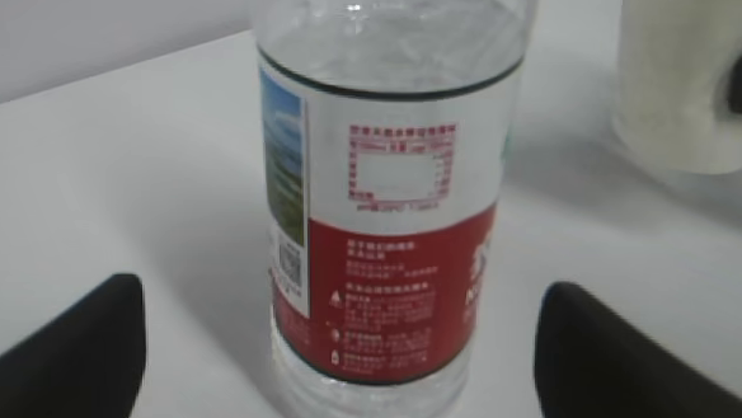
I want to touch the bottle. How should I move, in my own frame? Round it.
right 1 centimetre, then up 2 centimetres, then forward 2 centimetres
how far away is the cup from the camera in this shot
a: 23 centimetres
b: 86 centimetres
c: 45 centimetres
a: 23 centimetres
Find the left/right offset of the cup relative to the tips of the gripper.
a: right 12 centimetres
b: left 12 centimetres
a: right 12 centimetres
